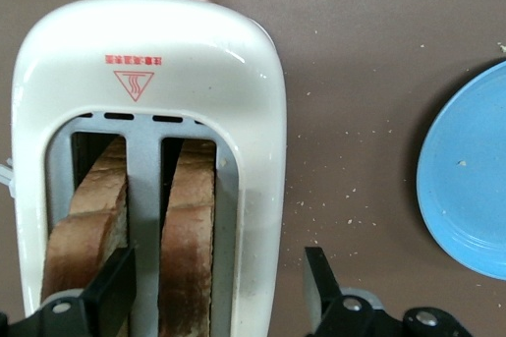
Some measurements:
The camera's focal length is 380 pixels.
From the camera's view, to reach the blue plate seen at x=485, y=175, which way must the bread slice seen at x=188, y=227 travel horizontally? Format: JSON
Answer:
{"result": "right"}
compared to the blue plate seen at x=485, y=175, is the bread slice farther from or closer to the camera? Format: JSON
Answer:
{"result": "closer"}
